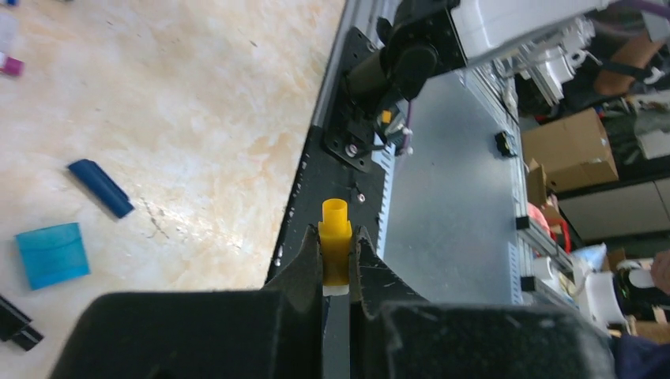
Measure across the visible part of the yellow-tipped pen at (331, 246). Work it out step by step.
Physical size ≈ 1.0 cm
Opposite edges: (321, 248), (350, 245)
Size in pixels = √((350 - 321)² + (248 - 245)²) = 29 px
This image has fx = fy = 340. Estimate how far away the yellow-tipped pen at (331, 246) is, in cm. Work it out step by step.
Distance = focal length × physical size / size in pixels = 340 × 1.0 / 29 = 11.7 cm
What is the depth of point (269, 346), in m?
0.031
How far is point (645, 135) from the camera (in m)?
3.376
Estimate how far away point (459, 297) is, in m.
0.034
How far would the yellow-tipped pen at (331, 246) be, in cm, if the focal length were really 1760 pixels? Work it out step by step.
Distance = focal length × physical size / size in pixels = 1760 × 1.0 / 29 = 60.7 cm
